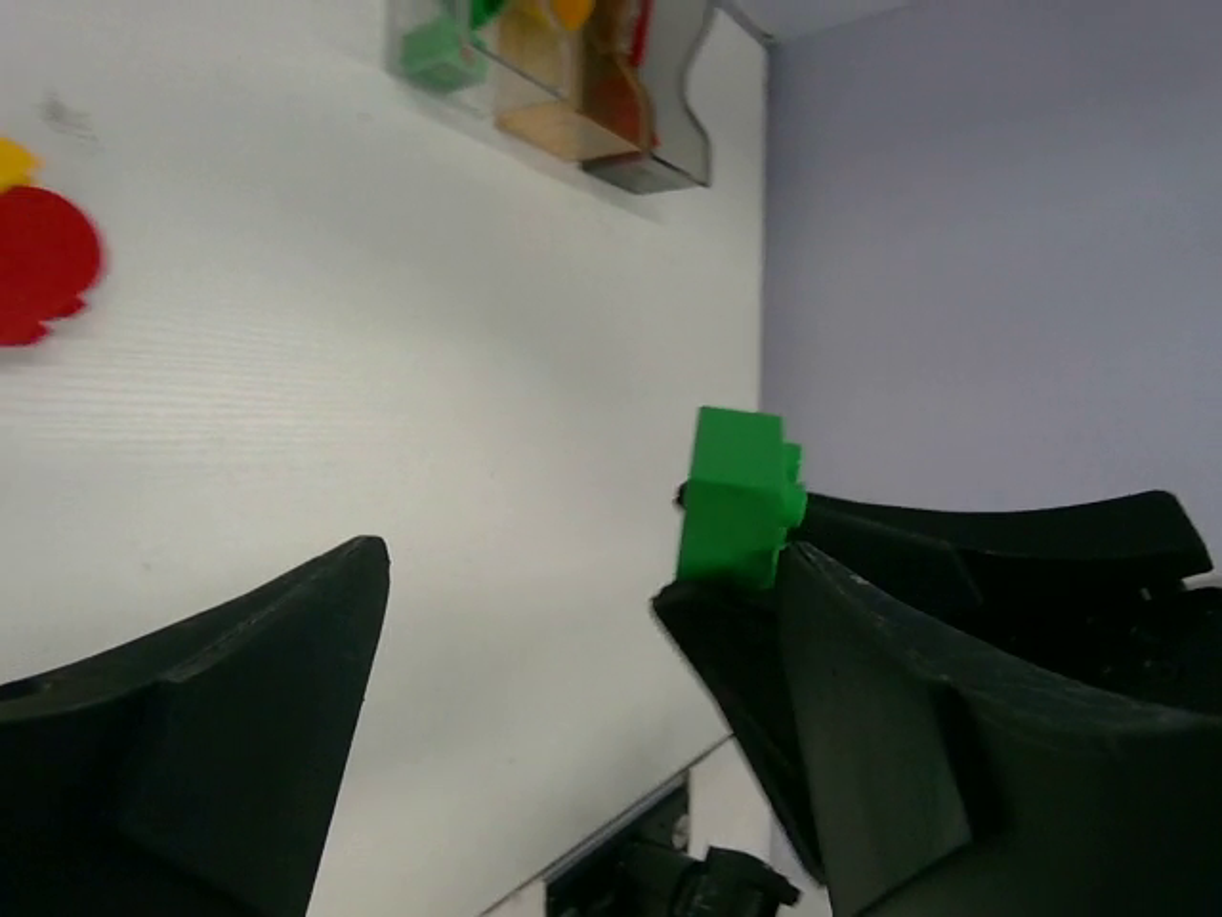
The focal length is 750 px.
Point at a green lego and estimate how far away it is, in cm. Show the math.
Position in the image: (743, 497)
Opposite edges: (733, 579), (754, 414)
Size in pixels = sqrt((754 - 733)**2 + (579 - 414)**2) = 166 px
True size ~ 3.4 cm
Depth = focal length * true size / size in pixels = 750 * 3.4 / 166 = 15.4 cm
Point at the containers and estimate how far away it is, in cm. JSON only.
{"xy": [556, 86], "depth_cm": 41.9}
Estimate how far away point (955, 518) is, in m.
0.182
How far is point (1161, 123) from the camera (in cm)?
60.6
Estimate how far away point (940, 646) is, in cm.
9.1
